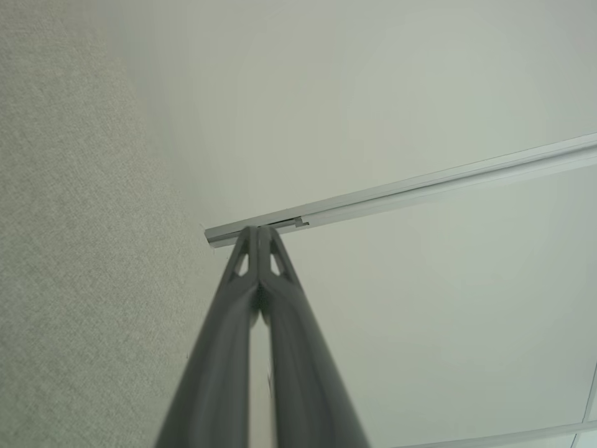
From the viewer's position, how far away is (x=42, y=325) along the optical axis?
159 mm

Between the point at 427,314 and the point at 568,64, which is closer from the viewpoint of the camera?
the point at 568,64

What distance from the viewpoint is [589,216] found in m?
0.764

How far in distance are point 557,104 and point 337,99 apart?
0.453 metres

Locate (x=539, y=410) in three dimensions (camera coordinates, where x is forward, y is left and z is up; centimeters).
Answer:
(108.7, -80.9, -62.9)

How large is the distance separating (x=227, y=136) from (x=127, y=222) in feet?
1.487

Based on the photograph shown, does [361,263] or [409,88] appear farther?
[361,263]

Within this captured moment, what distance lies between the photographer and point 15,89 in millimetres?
172

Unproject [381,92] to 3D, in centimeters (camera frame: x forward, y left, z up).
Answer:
(63.1, -16.7, 26.9)

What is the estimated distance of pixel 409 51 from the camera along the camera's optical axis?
0.600 meters

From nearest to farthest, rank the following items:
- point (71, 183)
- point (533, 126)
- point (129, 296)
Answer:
point (71, 183) → point (129, 296) → point (533, 126)

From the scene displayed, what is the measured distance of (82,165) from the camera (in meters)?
0.215

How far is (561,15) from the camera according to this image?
58.3 centimetres

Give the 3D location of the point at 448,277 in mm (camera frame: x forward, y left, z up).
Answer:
(838, -387, -138)

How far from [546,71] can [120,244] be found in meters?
0.811

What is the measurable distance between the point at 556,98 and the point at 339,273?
0.599 m

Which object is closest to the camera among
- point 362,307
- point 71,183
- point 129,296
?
point 71,183

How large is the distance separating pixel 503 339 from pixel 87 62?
3.749ft

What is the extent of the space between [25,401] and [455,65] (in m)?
0.767

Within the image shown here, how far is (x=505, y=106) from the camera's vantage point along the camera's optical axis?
0.653 m

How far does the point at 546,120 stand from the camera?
66.9cm

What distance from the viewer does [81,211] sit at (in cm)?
20.4

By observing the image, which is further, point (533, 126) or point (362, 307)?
point (362, 307)
